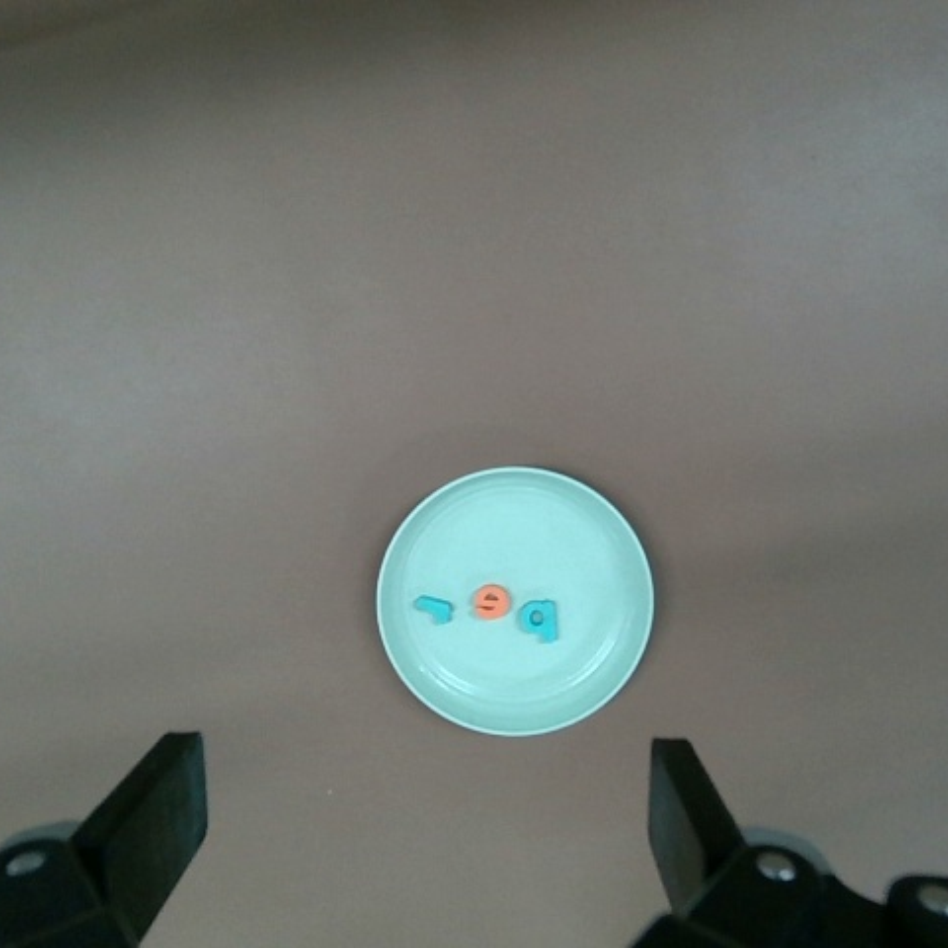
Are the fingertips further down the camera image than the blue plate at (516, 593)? yes
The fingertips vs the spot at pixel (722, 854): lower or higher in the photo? higher
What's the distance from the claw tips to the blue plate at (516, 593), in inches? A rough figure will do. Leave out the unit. 16
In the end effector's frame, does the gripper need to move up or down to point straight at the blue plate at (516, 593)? down
